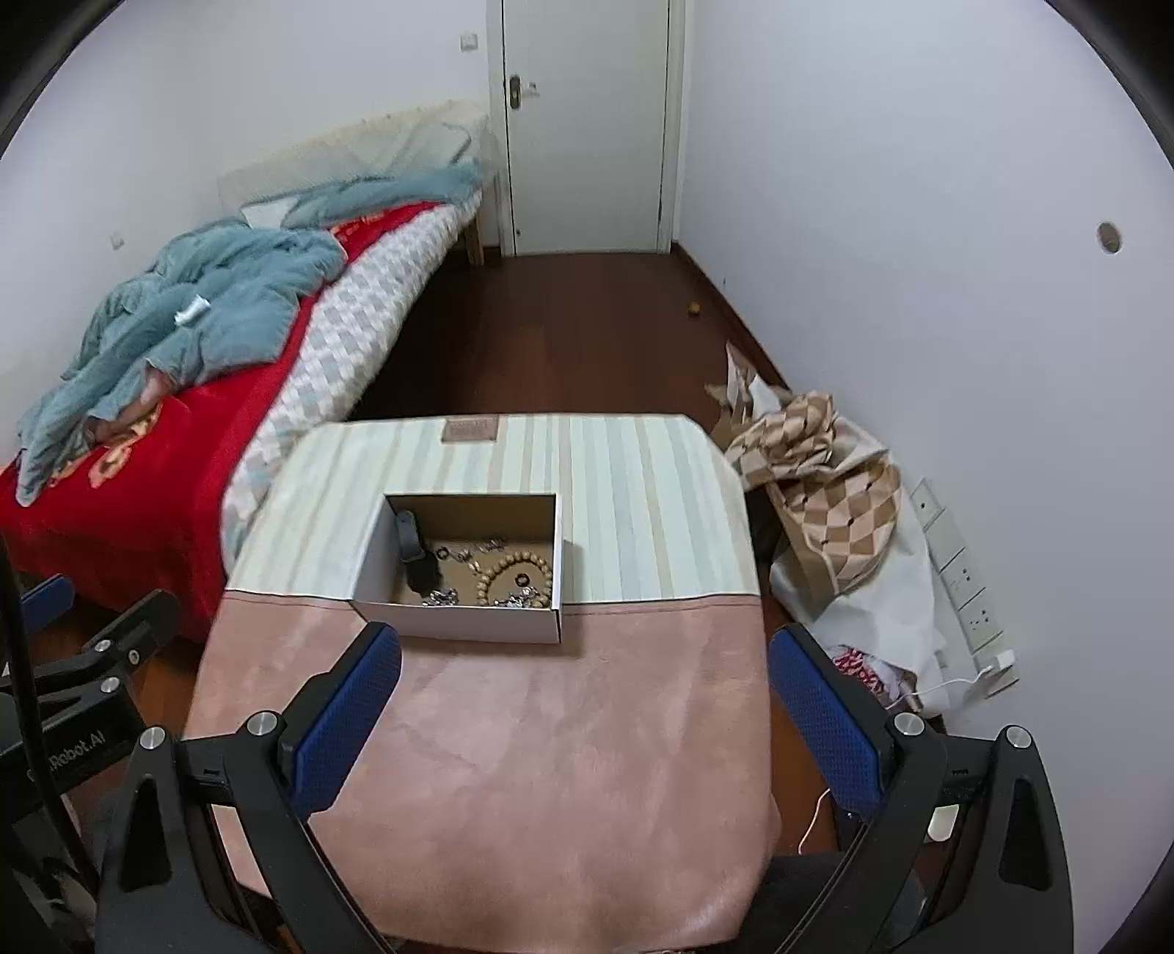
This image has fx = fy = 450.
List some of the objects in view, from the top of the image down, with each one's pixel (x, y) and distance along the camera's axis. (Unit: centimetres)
blue blanket: [328, 205], 149.1 cm
checkered fabric bag: [834, 491], 80.9 cm
white cardboard box: [492, 526], 45.3 cm
white power socket: [962, 581], 60.9 cm
beaded bracelet: [542, 599], 41.9 cm

